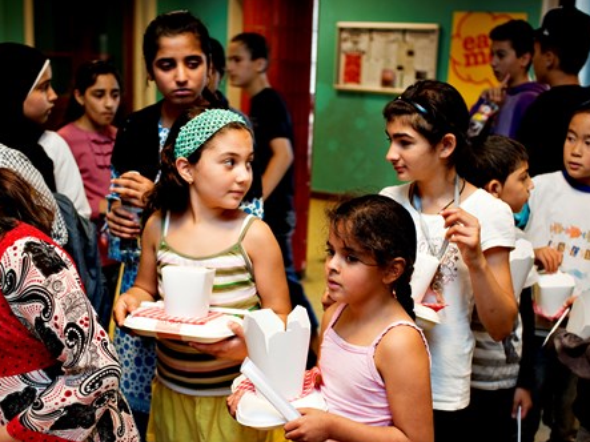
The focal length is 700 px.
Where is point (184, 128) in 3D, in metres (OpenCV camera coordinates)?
(-0.28, -0.24, 1.79)

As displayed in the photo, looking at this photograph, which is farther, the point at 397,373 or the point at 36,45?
the point at 36,45

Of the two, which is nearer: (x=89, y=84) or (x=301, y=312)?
(x=301, y=312)

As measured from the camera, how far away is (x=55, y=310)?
1282 mm

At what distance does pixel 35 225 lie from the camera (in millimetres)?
1414

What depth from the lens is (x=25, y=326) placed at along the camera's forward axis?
52.1 inches

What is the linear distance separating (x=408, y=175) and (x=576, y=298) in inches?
24.6

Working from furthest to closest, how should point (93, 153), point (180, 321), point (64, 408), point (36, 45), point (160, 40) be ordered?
point (36, 45), point (93, 153), point (160, 40), point (180, 321), point (64, 408)

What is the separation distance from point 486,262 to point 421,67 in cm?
603

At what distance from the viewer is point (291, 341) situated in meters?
1.37

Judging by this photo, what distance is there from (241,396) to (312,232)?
18.3 feet

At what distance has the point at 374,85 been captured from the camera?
25.4ft

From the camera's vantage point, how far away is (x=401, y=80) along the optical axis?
7.59 m

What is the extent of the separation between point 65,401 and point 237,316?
0.47 metres

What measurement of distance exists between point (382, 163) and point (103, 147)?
4.71 m

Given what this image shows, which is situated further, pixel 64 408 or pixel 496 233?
pixel 496 233

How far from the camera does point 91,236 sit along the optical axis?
2.16m

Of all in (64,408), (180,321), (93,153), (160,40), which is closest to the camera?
(64,408)

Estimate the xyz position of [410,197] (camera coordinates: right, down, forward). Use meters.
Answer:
(0.30, -0.06, 1.84)

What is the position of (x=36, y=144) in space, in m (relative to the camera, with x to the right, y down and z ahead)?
(-0.89, -0.26, 2.42)

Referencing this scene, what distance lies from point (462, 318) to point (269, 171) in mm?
2098

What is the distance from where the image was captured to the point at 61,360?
1.32 metres

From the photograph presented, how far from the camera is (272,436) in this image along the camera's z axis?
177cm
